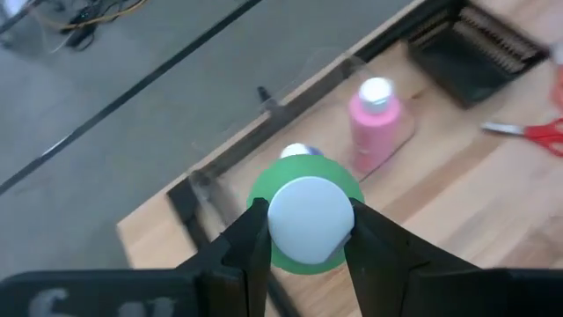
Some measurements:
Operator: A curtain is lowered over the photo from its top edge. Which of the white cap at column 310, row 210 or the red scissors at column 544, row 135 gets covered first?
Robot: the red scissors
Operator: Looking from the camera, where would a wedge on the white cap at column 310, row 210 stop it from drifting sideways into the red scissors at column 544, row 135, right or left?
Robot: right
Operator: A list sorted from nearest to farthest from the camera puts the red scissors at column 544, row 135 before the white cap at column 310, row 210. Is that order correct or wrong?
Robot: wrong
Operator: Between the claim that the red scissors at column 544, row 135 is further left than the white cap at column 310, row 210 and the claim that the white cap at column 310, row 210 is further left than the red scissors at column 544, row 135, which is mistaken, the first claim or the second claim?
Robot: the first claim
